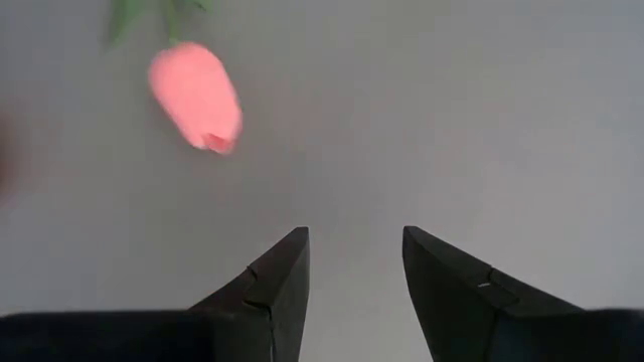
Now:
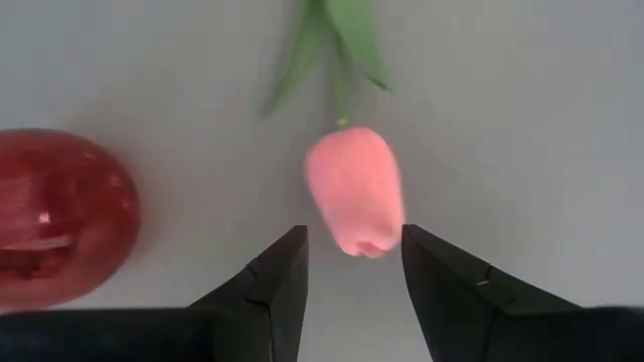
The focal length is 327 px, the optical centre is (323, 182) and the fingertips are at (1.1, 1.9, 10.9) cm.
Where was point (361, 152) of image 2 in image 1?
[194, 61]
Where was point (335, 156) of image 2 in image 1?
[172, 65]
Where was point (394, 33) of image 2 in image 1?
out of view
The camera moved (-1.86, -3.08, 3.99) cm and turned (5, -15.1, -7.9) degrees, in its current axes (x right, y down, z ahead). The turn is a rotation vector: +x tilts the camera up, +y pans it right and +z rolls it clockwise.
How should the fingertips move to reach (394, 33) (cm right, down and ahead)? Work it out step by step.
In image 1: out of view, so can't triangulate
Depth by eye ≈ 13.5 cm
Right of the camera = (x − centre x) × depth / focal length = (394 − 323) × 13.5 / 327 = 2.9 cm
Down from the camera = (y − centre y) × depth / focal length = (33 − 182) × 13.5 / 327 = -6.2 cm
From the fingertips = (right, down, depth) − fingertips = (2.9, -6.2, 13.5) − (1.1, 1.9, 10.9) = (1.8, -8.1, 2.6) cm
Between the fingers? no
